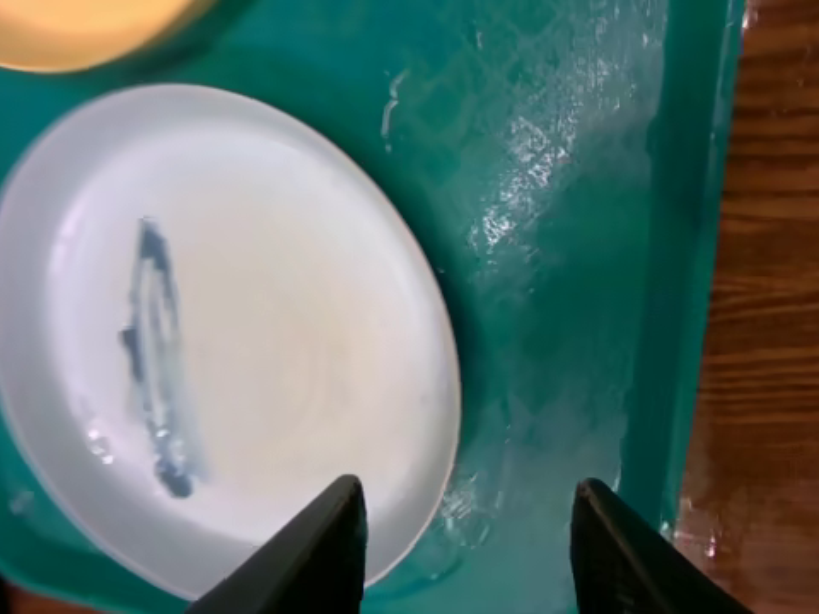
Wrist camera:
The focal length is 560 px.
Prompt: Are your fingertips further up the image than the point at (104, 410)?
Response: no

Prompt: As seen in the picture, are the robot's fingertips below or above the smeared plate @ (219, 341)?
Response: below

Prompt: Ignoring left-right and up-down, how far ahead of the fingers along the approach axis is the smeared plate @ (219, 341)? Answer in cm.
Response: 10.8

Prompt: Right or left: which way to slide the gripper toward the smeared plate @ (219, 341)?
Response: left

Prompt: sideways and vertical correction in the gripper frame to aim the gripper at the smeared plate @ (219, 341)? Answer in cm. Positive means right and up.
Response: -9.2, -2.6

